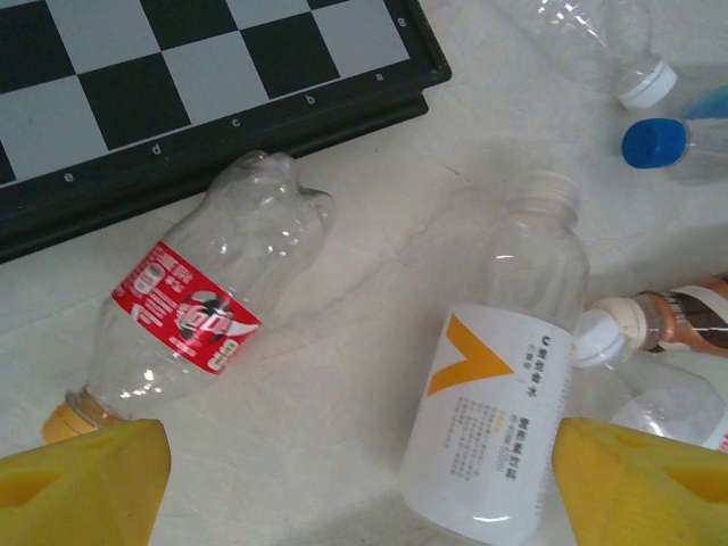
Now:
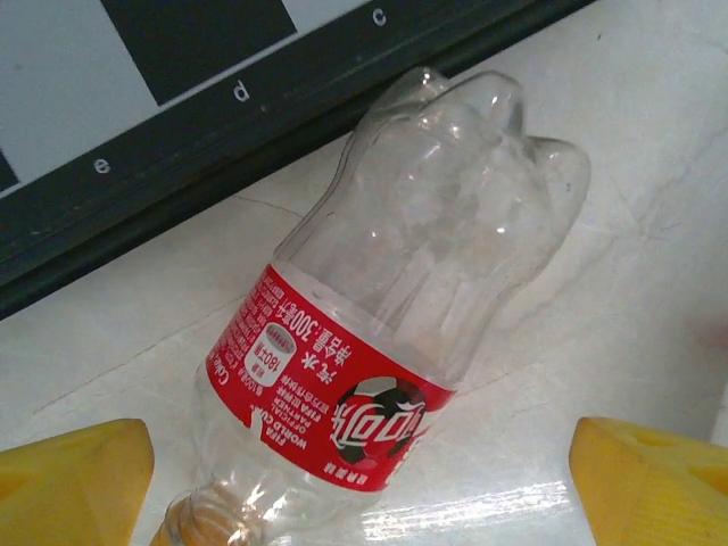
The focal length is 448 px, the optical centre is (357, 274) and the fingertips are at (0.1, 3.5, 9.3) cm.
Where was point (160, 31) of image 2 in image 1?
[116, 113]
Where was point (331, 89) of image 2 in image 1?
[206, 154]
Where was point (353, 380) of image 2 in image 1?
[191, 291]
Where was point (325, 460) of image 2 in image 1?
[171, 334]
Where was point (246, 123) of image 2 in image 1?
[156, 165]
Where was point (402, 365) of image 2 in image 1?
[220, 287]
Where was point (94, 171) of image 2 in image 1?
[64, 179]
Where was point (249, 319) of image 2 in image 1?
[142, 264]
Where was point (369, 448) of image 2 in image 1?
[197, 333]
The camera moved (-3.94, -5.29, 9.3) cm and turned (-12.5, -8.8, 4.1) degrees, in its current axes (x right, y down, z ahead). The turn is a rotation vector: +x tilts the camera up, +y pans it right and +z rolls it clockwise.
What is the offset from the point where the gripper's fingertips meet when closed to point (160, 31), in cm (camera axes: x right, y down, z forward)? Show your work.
Same point in image 1: (116, 113)
Lens distortion: small
Corrected for the turn = (116, 113) rotated by (12.5, 8.8, -4.1) degrees = (165, 25)
Shift in y = 25 − 31 = -6 px, too small to triangulate
Depth by eye ≈ 11.0 cm
Right of the camera = (x − centre x) × depth / focal length = (160 − 357) × 11.0 / 448 = -4.8 cm
Down from the camera = (y − centre y) × depth / focal length = (31 − 274) × 11.0 / 448 = -6.0 cm
Offset = (right, down, depth) − fingertips = (-4.8, -6.0, 11.0) − (0.1, 3.5, 9.3) = (-4.9, -9.5, 1.7) cm
Between the fingers? no
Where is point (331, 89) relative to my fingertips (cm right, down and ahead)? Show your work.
Same point in image 1: (206, 154)
Lens distortion: small
Corrected for the turn = (206, 154) rotated by (12.5, 8.8, -4.1) degrees = (258, 58)
Shift in x = 258 − 331 = -73 px
Pixels from centre = 258 − 357 = -99 px
Depth = (focal length × move right − pixels from centre × move ahead) / shift = (448 × (-3.94) − (-99) × 9.3) / (-73) = (-1765.12 − (-920.7)) / (-73) = -844.42 / (-73) = 11.6 cm
Right of the camera = (x − centre x) × depth / focal length = (331 − 357) × 11.6 / 448 = -0.7 cm
Down from the camera = (y − centre y) × depth / focal length = (89 − 274) × 11.6 / 448 = -4.8 cm
Offset = (right, down, depth) − fingertips = (-0.7, -4.8, 11.6) − (0.1, 3.5, 9.3) = (-0.8, -8.3, 2.3) cm
Between the fingers? no
